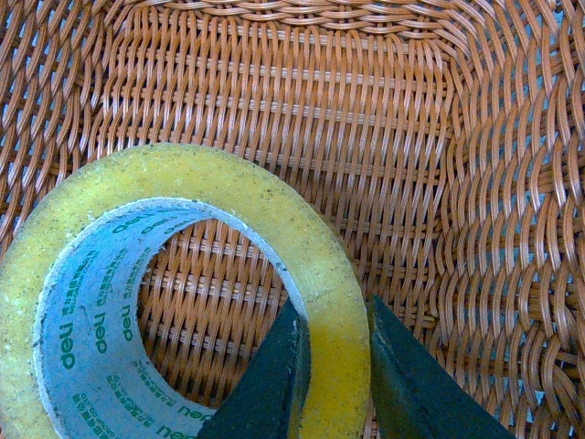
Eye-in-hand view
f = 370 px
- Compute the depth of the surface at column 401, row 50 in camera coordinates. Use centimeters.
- 17.7 cm
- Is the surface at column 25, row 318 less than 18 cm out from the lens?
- yes
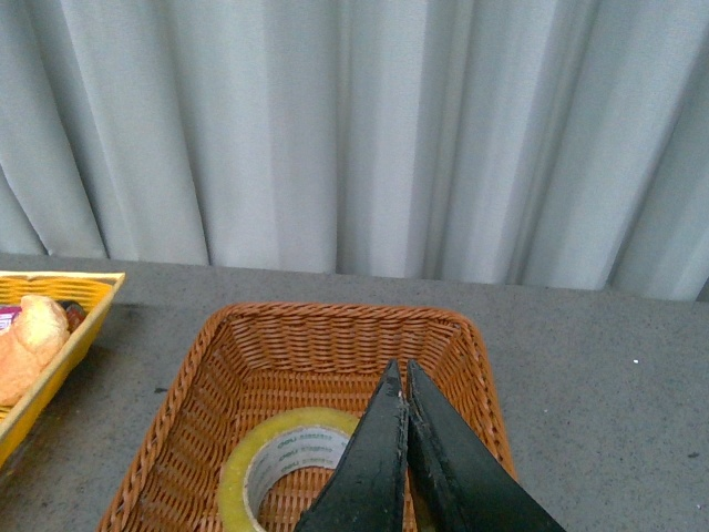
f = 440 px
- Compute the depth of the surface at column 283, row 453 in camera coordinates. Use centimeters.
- 30.8 cm
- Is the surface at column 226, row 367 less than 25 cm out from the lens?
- no
